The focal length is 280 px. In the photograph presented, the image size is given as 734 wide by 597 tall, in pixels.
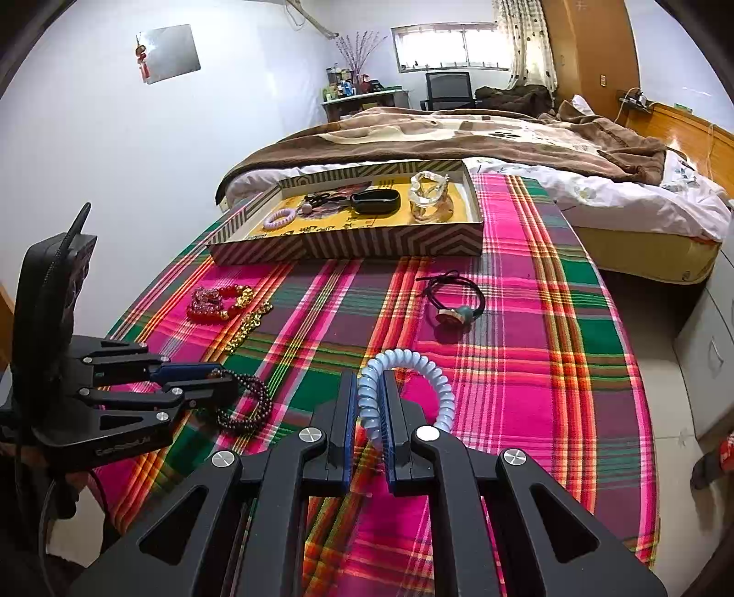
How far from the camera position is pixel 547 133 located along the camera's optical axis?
952mm

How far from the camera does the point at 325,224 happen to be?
0.350m

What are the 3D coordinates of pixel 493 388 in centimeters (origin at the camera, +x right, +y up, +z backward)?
(7.8, -4.9, -15.4)

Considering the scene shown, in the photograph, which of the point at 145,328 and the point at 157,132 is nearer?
the point at 145,328

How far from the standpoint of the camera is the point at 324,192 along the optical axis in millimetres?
455

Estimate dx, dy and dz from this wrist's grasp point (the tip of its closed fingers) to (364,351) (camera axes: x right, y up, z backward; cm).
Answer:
(-0.2, 0.7, -6.7)

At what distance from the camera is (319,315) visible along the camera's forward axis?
0.759ft

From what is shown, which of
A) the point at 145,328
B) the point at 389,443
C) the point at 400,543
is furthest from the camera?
the point at 145,328

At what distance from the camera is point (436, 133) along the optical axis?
937 millimetres

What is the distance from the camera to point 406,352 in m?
0.138

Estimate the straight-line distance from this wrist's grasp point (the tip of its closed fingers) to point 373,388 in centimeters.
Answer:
0.9

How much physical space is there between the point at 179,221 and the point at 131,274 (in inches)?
15.60

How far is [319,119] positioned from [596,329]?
2806 mm

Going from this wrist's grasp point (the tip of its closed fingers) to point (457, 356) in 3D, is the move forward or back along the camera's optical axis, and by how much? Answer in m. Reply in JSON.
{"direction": "forward", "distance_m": 0.048}

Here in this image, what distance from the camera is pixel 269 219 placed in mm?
394

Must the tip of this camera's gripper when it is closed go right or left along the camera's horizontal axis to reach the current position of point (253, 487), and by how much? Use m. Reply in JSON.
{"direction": "left", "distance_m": 0.032}

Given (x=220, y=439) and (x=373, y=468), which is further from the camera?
(x=220, y=439)

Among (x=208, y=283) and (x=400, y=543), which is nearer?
(x=400, y=543)

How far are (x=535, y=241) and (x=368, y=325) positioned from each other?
0.200 metres

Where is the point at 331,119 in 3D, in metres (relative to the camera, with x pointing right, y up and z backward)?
(-0.332, 1.871, -2.340)

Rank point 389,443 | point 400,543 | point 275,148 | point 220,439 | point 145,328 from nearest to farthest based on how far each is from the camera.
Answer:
point 389,443 < point 400,543 < point 220,439 < point 145,328 < point 275,148

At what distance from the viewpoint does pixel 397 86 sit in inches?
85.70

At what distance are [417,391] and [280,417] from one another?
8.8 cm

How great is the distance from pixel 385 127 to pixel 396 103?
62.64 inches

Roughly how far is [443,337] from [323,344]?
0.088m

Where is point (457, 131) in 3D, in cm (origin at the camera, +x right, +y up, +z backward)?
(38.3, 73.4, -96.2)

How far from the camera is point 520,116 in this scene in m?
1.396
